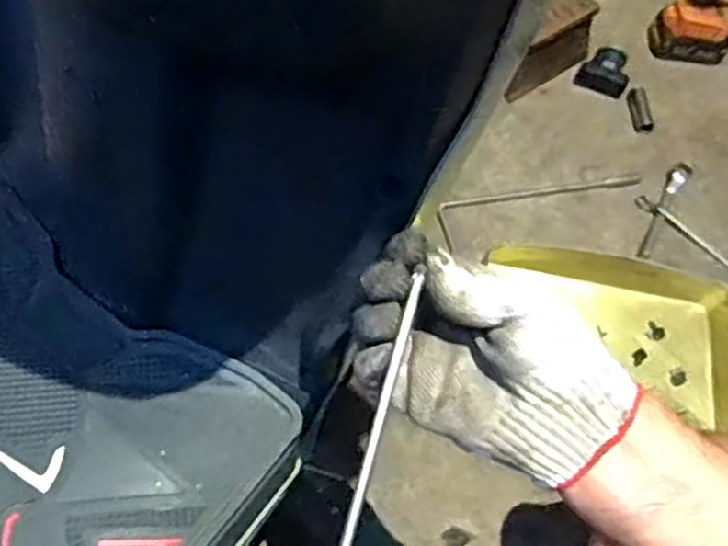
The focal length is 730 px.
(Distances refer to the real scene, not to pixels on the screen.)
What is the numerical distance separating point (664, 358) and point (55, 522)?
800mm

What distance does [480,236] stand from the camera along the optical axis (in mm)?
1061

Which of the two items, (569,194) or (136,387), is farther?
(569,194)

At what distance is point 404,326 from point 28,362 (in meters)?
0.319

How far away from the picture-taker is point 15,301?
54.2 centimetres

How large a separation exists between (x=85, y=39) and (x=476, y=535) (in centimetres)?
68.9

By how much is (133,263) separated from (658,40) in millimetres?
1105

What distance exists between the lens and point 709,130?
126.7cm

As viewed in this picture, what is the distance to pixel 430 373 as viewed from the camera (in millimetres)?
381

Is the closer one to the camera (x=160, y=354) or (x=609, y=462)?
(x=609, y=462)

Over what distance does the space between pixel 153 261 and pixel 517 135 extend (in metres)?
0.833

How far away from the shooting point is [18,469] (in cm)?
47.1

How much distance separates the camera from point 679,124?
125.5cm

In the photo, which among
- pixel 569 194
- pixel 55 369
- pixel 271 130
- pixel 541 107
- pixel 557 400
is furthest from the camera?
pixel 541 107

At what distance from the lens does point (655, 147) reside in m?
1.216

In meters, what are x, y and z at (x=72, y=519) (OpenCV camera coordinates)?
(-0.195, 0.165, 0.461)

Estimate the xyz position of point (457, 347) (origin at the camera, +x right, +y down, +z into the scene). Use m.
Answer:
(0.046, 0.038, 0.382)

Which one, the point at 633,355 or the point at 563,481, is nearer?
the point at 563,481

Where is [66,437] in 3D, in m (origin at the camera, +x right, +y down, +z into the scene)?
(-0.211, 0.116, 0.490)

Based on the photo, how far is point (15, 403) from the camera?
49.8 centimetres

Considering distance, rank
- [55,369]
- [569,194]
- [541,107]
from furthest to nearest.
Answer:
[541,107] > [569,194] > [55,369]

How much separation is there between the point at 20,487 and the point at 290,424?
0.192 meters

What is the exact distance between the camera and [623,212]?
113.4cm
